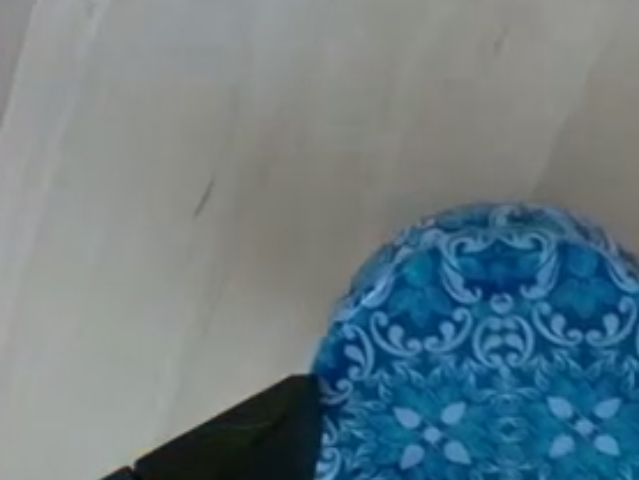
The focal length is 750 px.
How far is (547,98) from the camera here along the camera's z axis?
0.131 metres

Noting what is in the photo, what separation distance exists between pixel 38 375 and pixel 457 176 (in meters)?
0.092

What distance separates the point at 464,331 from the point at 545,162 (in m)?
0.044

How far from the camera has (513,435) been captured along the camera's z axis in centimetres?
10.9

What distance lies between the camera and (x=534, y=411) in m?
0.107

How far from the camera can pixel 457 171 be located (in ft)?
0.448

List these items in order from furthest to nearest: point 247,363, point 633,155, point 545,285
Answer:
1. point 247,363
2. point 633,155
3. point 545,285

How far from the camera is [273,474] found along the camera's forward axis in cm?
8.7

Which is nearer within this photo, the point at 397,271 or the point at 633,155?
the point at 397,271

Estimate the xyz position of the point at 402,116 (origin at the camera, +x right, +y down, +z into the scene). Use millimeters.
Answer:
(15, -22, 136)

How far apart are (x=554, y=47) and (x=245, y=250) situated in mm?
68

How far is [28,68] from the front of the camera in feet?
0.467

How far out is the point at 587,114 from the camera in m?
0.131

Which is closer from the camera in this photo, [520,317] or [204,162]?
[520,317]

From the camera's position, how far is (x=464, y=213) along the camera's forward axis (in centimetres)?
11.7

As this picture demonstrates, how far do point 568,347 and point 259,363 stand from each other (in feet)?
0.221

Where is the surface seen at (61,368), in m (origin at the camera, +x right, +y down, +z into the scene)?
(-0.050, 0.026, 0.157)
